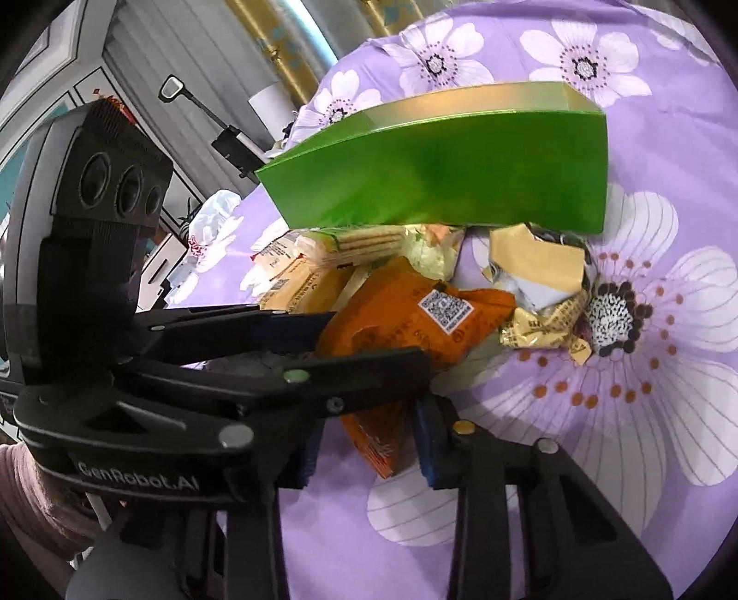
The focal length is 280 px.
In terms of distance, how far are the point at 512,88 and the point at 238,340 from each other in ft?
1.13

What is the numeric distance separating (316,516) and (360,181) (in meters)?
0.21

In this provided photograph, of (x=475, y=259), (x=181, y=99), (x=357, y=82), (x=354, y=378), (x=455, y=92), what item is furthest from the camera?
(x=181, y=99)

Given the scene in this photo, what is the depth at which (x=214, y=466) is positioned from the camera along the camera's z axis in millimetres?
41

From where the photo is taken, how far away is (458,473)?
68 millimetres

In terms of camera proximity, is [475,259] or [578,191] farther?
[475,259]

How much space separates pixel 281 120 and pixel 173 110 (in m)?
1.23

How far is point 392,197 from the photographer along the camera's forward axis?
186mm

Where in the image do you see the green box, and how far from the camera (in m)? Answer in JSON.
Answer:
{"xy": [443, 180], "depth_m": 0.156}

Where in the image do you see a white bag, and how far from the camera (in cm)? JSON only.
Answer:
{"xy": [212, 217], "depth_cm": 79.2}

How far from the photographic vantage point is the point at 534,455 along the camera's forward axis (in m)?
0.07

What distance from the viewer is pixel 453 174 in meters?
0.15

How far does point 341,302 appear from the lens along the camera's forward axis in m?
0.19

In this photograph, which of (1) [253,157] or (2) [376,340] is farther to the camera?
(1) [253,157]

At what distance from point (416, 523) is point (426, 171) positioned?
185mm

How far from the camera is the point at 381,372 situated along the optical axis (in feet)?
0.29

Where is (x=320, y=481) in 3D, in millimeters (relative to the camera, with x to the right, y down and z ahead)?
(-26, 92, 124)

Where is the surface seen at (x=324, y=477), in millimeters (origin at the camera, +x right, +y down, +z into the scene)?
(-24, 90, 124)

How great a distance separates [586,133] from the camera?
8.7 centimetres
